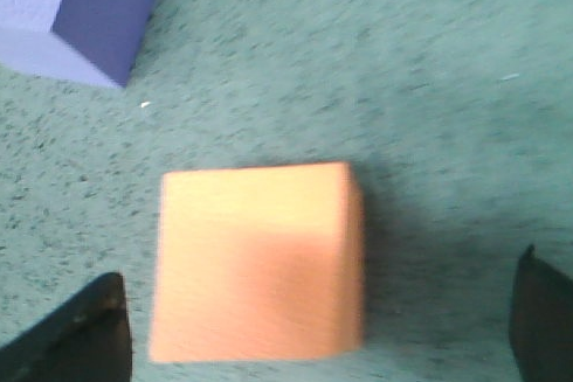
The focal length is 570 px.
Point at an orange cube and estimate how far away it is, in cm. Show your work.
Position in the image: (260, 283)
Opposite edges: (254, 169), (257, 359)
Size in the image = √((257 − 254)² + (359 − 169)²) = 190 px
Physical size ≈ 5.8 cm
Depth = focal length × physical size ÷ size in the image = 570 × 5.8 ÷ 190 = 17.4 cm
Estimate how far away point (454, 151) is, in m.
0.241
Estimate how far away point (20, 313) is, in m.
0.250
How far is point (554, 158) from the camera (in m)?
0.233
